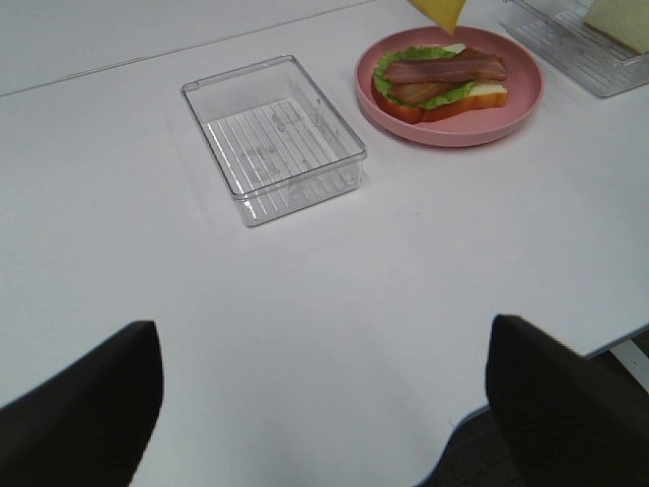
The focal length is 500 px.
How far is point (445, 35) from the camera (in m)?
0.634
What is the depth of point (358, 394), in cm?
36.4
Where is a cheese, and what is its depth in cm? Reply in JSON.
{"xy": [623, 19], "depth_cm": 62.5}
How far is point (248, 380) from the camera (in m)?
0.373
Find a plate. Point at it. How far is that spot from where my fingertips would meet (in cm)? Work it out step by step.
Where the fingertips would meet: pixel (322, 352), depth ≈ 12.1 cm
Plate: pixel (474, 127), depth ≈ 54.8 cm
Forward = object depth − fingertip depth = 54.8 − 12.1 = 42.7 cm
Right of the fingertips ≈ 16.5 cm
Down from the fingertips ≈ -13.4 cm
Total distance = √(forward² + right² + down²) = √(42.7² + 16.5² + (-13.4)²) = 47.7 cm
